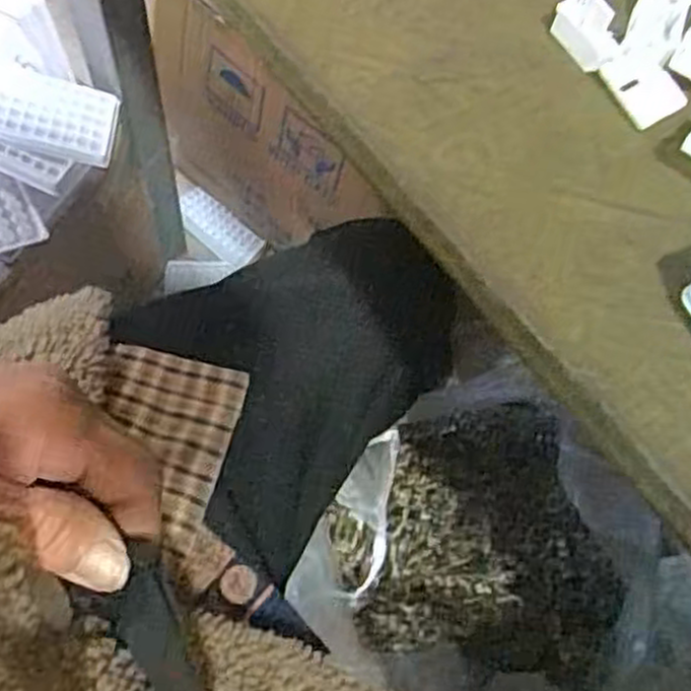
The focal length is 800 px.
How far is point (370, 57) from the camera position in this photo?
27.6cm

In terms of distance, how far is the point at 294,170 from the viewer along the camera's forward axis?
2.880 ft

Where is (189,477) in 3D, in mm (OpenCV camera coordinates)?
(-69, 58, 358)

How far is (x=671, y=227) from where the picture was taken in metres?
0.259

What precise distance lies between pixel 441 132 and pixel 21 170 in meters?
0.532

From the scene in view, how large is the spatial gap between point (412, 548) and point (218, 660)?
461mm

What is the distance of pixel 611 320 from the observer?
24.2 cm

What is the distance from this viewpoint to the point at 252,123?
0.869m

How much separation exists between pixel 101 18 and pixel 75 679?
60.3cm

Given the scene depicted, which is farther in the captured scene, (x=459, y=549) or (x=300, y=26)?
(x=459, y=549)

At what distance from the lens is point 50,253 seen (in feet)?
2.606

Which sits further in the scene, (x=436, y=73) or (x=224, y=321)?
(x=224, y=321)

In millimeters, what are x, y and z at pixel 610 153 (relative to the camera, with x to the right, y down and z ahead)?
(92, -67, 269)

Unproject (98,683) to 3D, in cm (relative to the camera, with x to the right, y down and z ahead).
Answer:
(-7.3, 10.0, 24.4)

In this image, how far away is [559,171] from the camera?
26.7 centimetres

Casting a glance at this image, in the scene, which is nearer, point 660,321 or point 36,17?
point 660,321

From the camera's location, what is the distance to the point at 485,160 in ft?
0.872

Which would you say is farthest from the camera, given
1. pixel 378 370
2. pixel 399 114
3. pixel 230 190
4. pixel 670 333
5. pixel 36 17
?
pixel 230 190

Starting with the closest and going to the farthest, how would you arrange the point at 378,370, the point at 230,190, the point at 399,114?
the point at 399,114
the point at 378,370
the point at 230,190

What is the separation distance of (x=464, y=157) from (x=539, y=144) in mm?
30

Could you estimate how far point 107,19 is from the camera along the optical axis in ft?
2.248

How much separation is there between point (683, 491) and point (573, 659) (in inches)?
24.90

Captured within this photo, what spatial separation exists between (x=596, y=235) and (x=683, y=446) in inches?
2.87
